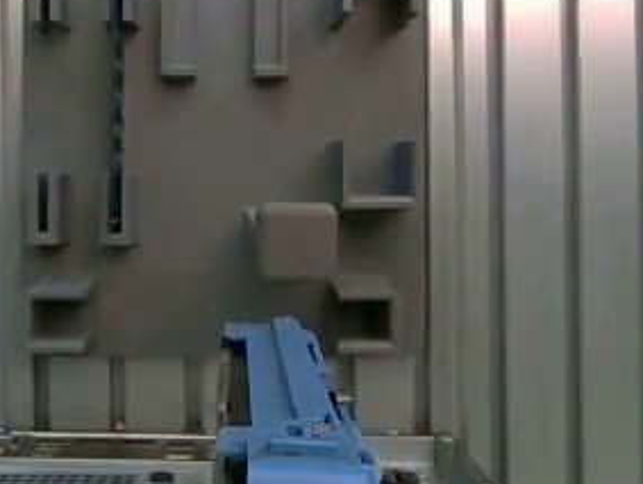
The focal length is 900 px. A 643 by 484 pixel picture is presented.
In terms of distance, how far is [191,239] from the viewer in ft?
1.503

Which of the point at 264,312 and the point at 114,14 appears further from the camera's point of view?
the point at 264,312

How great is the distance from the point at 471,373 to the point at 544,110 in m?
0.143

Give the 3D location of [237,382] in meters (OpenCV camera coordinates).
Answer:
(-0.020, 0.033, 0.214)

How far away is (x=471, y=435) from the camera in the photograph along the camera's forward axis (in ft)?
1.608

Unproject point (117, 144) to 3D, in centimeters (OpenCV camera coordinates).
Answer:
(-10.2, -4.9, 44.1)

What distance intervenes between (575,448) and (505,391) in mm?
48

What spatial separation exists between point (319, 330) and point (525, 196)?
0.425 feet

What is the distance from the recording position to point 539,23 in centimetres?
47.7

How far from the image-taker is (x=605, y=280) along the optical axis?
1.610ft

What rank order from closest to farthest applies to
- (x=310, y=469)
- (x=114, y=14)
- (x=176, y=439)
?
(x=310, y=469), (x=114, y=14), (x=176, y=439)

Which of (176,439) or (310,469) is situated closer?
(310,469)

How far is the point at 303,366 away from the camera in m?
0.213

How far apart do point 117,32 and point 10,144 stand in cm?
8.4

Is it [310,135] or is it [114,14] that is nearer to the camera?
[114,14]

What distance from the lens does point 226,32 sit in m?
0.449

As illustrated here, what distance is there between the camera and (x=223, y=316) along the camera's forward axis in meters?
0.464

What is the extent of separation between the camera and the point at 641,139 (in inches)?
19.25

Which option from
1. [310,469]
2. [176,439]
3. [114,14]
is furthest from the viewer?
[176,439]

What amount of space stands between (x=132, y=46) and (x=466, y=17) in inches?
6.90

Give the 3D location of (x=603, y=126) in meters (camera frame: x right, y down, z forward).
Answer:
(0.147, -0.062, 0.484)

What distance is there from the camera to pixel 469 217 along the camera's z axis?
0.481 metres

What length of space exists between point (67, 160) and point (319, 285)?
14.4 centimetres
